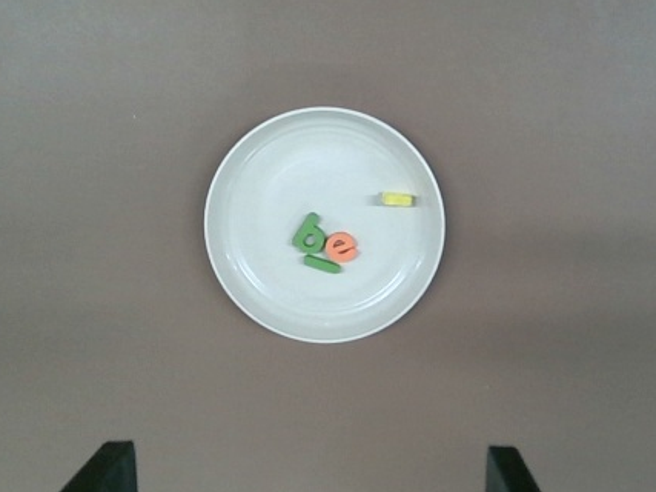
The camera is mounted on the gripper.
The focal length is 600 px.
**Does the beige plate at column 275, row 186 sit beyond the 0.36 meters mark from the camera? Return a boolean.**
true

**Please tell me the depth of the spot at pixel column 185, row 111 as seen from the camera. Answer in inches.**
Measured from the camera, the spot at pixel column 185, row 111 is 19.6 inches away.

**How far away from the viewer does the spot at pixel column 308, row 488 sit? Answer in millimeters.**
The spot at pixel column 308, row 488 appears at a camera distance of 569 millimeters.

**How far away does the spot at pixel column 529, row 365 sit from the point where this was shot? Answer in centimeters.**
From where the picture was taken, the spot at pixel column 529, row 365 is about 53.1 centimeters away.

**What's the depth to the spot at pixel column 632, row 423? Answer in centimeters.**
From the viewpoint of this photo, the spot at pixel column 632, row 423 is 53.9 centimeters away.

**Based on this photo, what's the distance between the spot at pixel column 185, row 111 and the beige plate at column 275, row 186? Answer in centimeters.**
Between the spot at pixel column 185, row 111 and the beige plate at column 275, row 186, the distance is 9.7 centimeters.

